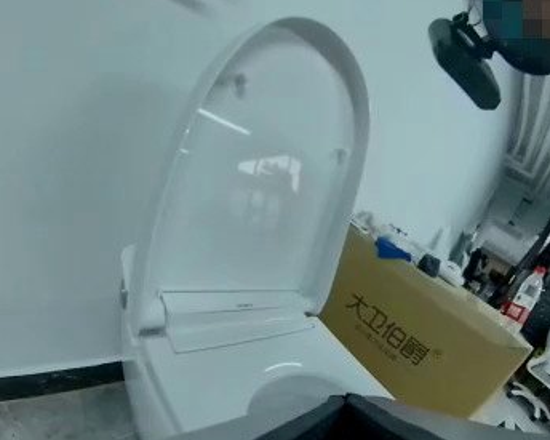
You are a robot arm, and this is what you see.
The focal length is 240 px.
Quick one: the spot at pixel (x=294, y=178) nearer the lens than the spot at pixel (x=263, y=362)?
No.
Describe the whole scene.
A white toilet with its lid up stands against a pale wall. Beside it is a brown cardboard box with dark Chinese characters on its side, and assorted items, including a bottle with a red label, are visible near the box. The tip of a dark gripper shows at the bottom edge.
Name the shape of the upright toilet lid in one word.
Oval
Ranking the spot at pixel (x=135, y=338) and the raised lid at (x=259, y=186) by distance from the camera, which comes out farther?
The raised lid at (x=259, y=186).
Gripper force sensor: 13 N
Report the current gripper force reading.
The gripper force sensor reads 13 N.
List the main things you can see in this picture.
Toilet, cardboard box, bottle, wall, gripper
